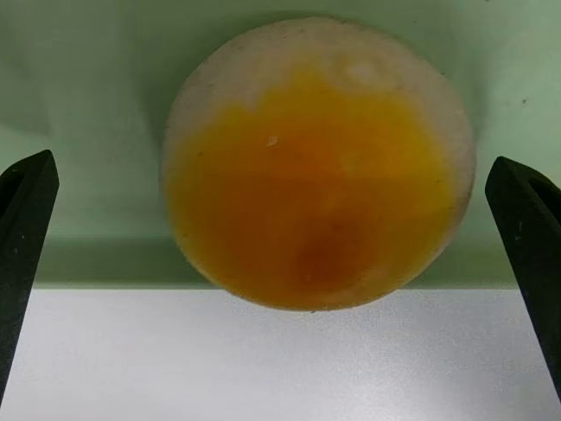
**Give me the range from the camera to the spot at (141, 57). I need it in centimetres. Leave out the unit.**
11.6

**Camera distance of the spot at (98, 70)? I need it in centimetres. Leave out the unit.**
11.8

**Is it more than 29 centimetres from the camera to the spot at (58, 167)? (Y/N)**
N.

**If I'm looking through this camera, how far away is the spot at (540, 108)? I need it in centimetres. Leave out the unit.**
12.9

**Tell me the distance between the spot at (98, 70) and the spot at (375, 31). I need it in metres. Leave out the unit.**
0.058

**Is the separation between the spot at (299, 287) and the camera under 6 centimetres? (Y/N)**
N.

